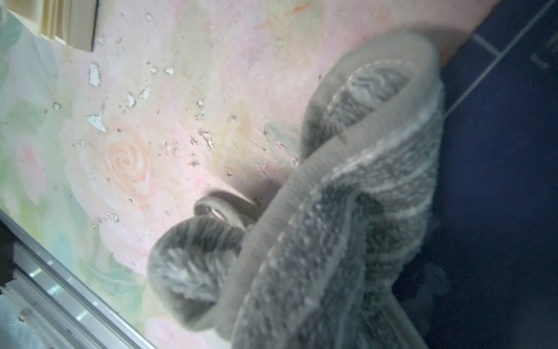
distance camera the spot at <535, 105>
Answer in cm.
Approximately 6.1 cm
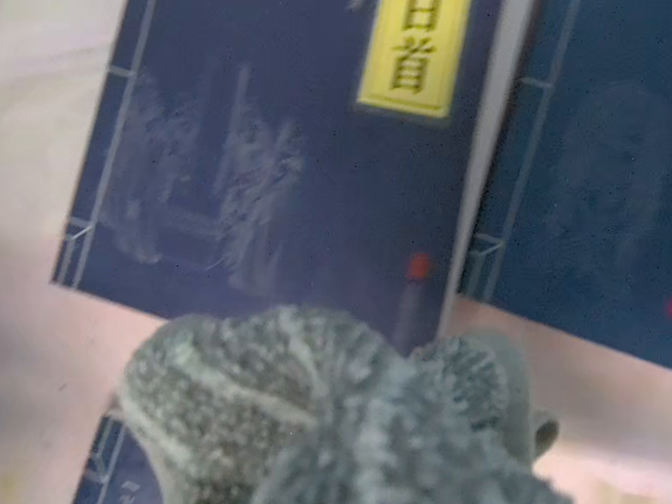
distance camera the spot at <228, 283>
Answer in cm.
Approximately 19.3 cm
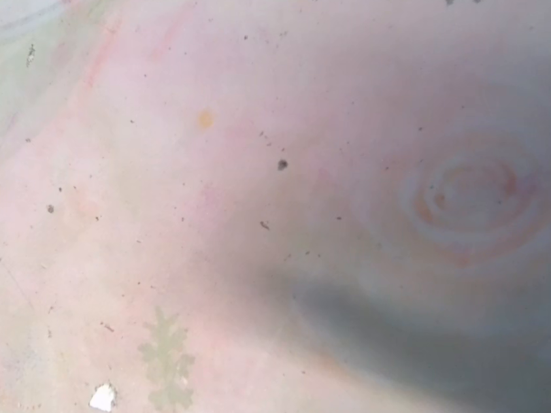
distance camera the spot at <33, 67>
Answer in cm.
Approximately 17.3 cm
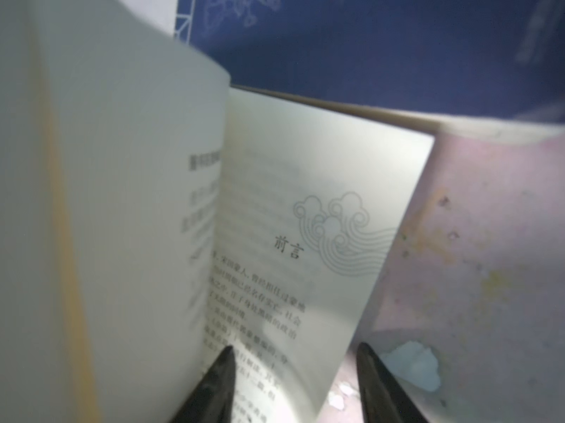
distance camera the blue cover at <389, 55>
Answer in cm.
Approximately 7.1 cm
